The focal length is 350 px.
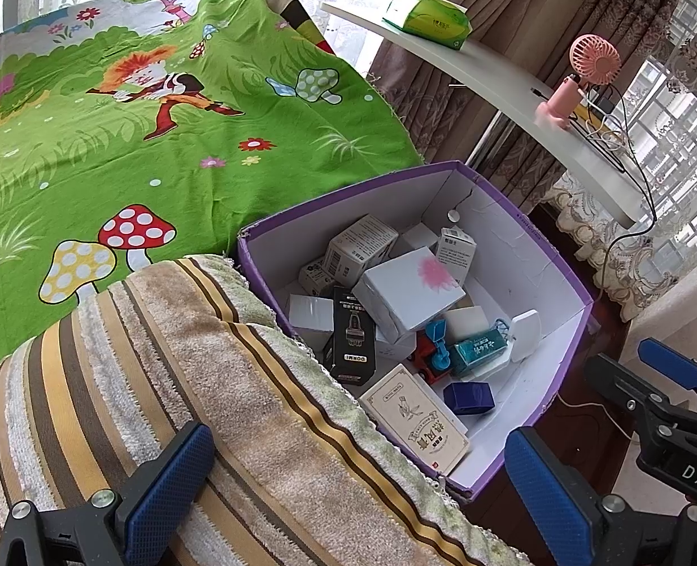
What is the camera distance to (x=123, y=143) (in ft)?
0.916

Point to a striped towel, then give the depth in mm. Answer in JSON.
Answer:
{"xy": [166, 386], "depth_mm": 106}

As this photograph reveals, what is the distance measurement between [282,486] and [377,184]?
28.8cm

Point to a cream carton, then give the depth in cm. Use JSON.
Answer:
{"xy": [413, 422], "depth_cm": 25.6}

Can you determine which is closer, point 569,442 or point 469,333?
point 469,333

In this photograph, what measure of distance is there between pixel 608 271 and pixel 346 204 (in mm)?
1508

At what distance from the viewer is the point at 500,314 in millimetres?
430

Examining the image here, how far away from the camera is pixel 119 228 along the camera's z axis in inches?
8.75

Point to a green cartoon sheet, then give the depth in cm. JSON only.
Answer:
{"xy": [112, 132], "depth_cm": 28.7}

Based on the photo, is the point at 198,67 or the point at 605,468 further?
the point at 605,468

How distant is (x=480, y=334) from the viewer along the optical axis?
36.0 centimetres

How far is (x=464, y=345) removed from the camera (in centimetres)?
34.3

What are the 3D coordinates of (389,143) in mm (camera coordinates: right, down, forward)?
(46, -162, 378)

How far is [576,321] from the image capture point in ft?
1.073

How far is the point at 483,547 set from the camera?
0.328 ft

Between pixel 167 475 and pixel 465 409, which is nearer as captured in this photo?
pixel 167 475

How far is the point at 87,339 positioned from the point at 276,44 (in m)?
0.428

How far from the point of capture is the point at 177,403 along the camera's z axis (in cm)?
10.2

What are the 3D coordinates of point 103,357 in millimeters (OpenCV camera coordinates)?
(-94, 25, 107)

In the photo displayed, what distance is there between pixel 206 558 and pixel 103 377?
7.3 centimetres
